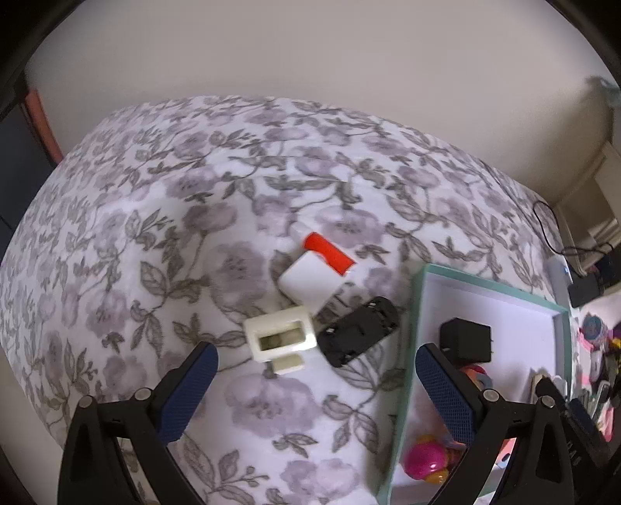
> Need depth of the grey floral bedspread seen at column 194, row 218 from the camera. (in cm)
24.4 cm
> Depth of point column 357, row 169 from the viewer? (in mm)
288 mm
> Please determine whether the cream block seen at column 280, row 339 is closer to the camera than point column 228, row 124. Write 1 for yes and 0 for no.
1
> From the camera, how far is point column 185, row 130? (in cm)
32.6 cm
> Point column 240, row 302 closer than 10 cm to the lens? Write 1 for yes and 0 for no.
0
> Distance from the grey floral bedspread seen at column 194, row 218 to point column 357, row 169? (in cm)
21.1 cm
